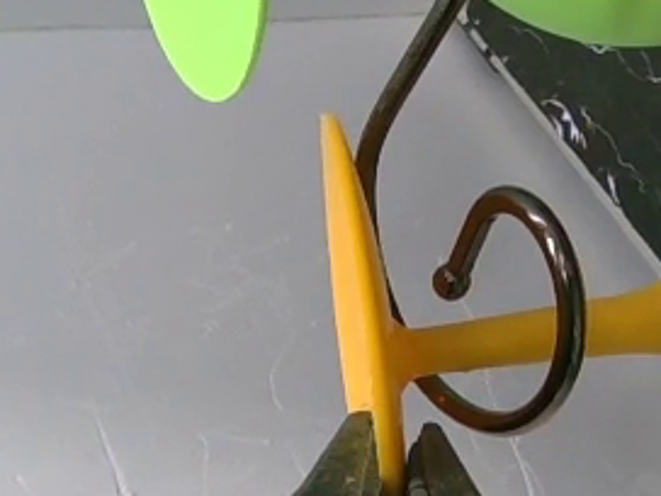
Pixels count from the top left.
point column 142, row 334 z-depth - 46.0 cm
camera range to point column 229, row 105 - 58.8 cm
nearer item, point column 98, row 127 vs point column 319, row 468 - point column 319, row 468
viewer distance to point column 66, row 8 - 58.6 cm
